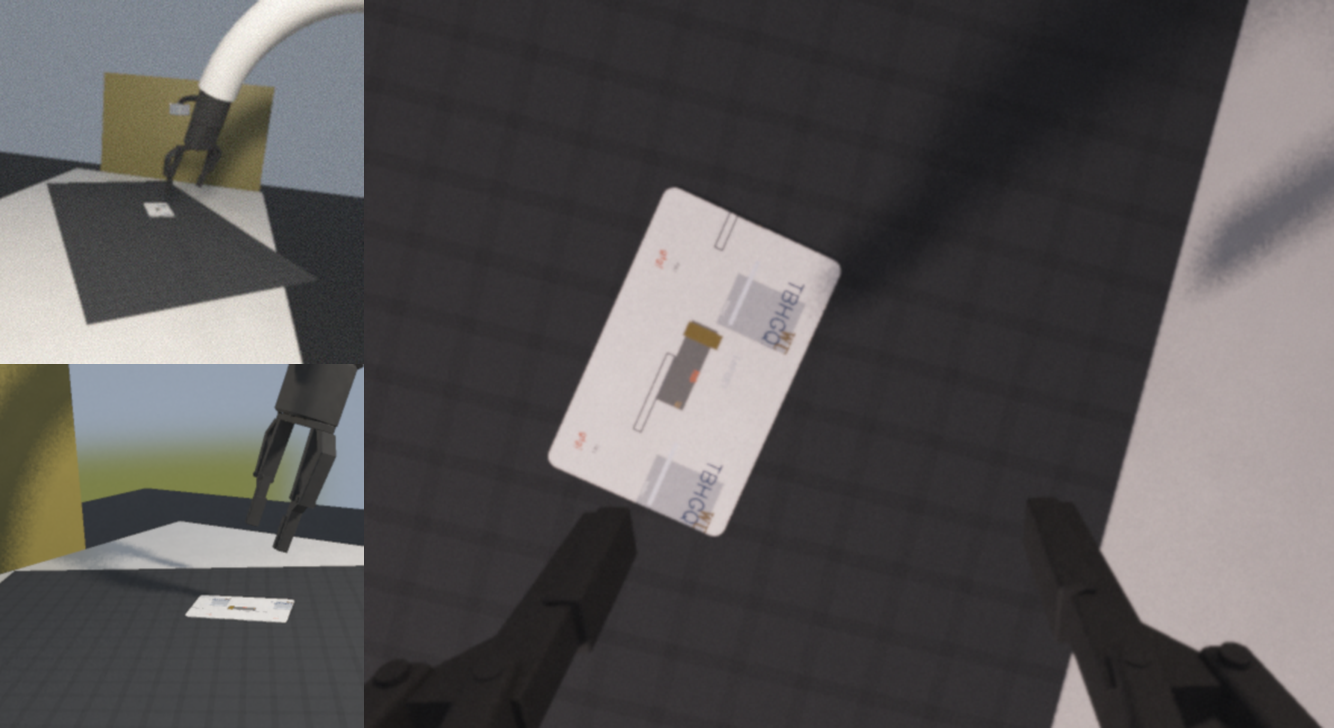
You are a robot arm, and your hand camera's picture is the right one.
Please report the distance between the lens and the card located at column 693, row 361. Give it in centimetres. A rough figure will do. 21 cm
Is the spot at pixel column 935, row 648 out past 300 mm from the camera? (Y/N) N
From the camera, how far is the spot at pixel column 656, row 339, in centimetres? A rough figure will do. 21 cm
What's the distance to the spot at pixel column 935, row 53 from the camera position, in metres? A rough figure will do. 0.21 m
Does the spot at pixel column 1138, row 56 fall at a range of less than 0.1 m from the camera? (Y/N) N
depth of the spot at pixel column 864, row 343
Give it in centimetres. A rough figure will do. 21 cm
